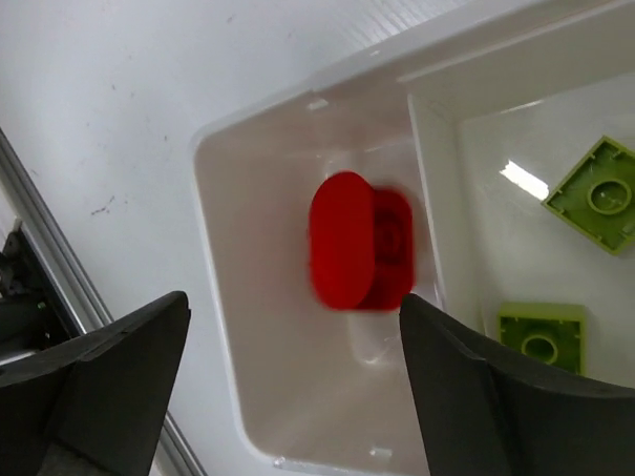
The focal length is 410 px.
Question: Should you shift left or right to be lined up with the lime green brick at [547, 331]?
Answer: right

